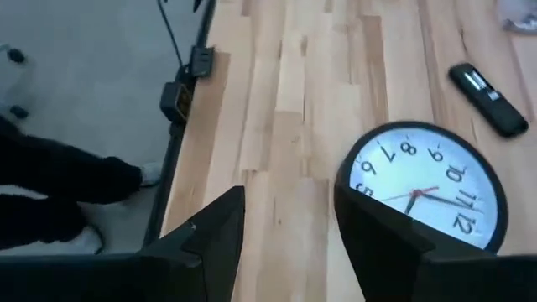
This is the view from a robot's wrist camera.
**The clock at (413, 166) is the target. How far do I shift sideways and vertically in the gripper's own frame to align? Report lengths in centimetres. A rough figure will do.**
right: 19 centimeters / down: 9 centimeters

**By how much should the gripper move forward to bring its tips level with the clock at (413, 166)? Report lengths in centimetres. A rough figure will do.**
24 centimeters

